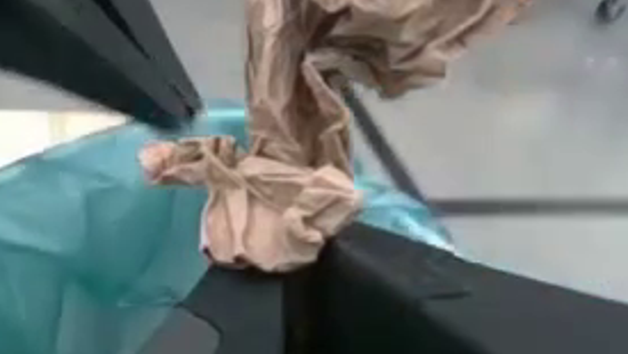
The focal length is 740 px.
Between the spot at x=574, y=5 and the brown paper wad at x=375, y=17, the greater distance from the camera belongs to the spot at x=574, y=5.
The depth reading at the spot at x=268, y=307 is 7.6 cm.
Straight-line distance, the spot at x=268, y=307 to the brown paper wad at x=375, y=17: 4.3 cm.
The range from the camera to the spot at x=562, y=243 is 219.0 cm.
